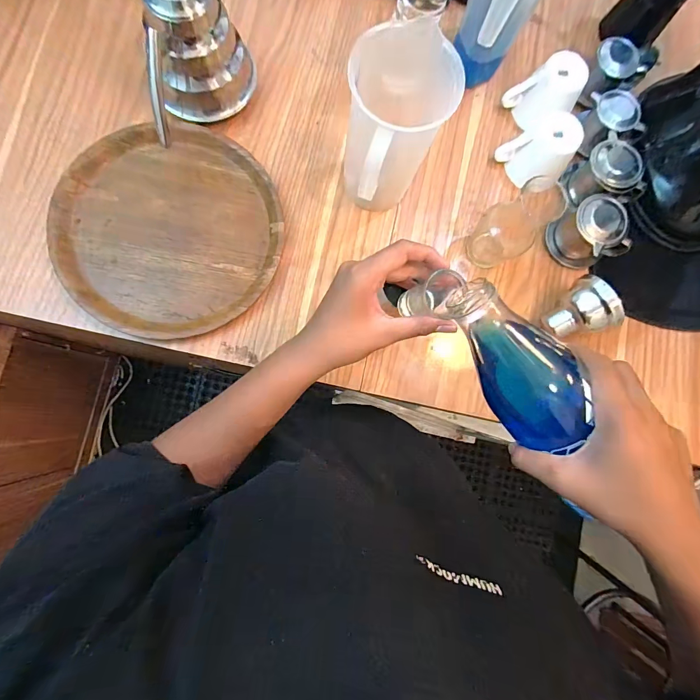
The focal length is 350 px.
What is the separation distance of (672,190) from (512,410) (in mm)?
489

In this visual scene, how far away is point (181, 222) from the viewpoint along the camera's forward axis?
47.8 centimetres

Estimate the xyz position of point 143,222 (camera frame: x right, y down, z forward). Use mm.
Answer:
(-277, -169, 473)

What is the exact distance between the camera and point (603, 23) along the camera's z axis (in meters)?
0.611

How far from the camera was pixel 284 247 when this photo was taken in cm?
50.0

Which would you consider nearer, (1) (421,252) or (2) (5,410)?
(1) (421,252)

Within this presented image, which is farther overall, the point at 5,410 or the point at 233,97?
the point at 5,410

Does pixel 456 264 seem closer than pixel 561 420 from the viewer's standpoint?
No

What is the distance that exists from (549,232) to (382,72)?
340mm

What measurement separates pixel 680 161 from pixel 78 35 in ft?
2.845

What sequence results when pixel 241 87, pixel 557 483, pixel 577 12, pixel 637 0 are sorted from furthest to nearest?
pixel 577 12, pixel 637 0, pixel 241 87, pixel 557 483

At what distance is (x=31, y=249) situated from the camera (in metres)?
0.468

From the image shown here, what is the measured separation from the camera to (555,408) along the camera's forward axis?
0.306 m

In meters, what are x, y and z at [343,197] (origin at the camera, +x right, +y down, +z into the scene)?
(-0.012, -0.218, 0.527)

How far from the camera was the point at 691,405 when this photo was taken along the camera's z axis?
1.787 feet

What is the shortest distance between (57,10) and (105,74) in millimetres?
129

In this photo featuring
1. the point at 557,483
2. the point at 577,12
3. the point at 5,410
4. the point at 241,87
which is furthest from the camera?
the point at 5,410

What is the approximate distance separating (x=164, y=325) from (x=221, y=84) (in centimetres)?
33.2

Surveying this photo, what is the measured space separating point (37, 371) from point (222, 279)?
3.120 ft

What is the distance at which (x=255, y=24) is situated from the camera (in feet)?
1.786

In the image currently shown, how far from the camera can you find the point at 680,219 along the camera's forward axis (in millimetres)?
558

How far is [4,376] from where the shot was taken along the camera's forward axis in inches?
35.84

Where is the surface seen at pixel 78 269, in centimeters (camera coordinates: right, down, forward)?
(-35.4, -10.4, 45.5)
